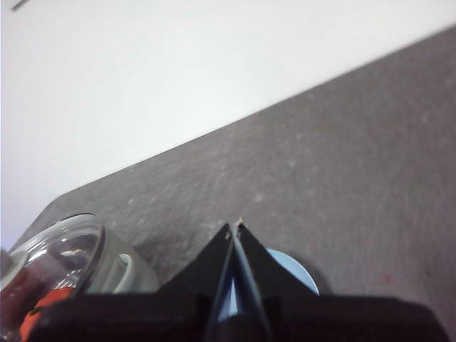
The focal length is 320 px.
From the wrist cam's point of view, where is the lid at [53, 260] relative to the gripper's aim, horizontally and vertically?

26.6 centimetres to the left, 22.5 centimetres down.

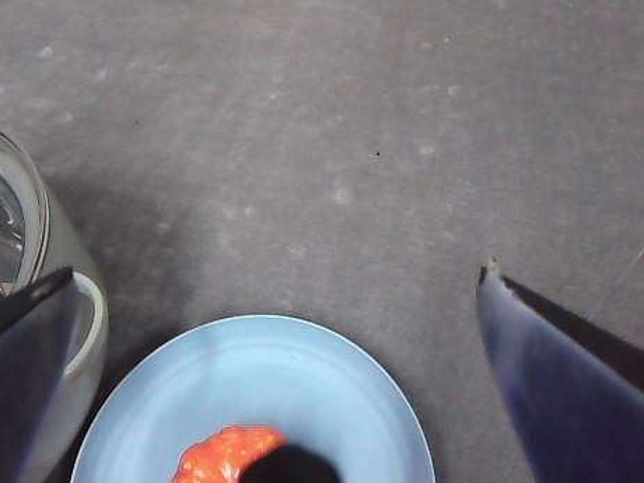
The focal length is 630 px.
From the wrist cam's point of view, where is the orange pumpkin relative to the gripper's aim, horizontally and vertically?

3.2 centimetres to the left, 18.6 centimetres down.

